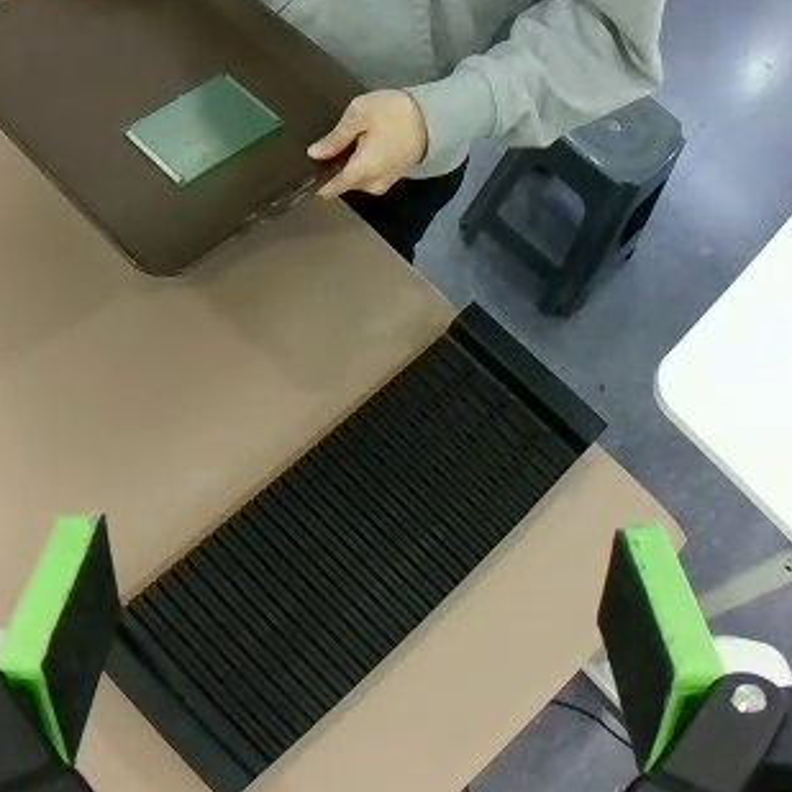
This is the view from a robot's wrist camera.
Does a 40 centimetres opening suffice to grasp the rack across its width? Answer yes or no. yes
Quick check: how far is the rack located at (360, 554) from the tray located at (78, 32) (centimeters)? 54.5
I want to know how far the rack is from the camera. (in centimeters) 77.2
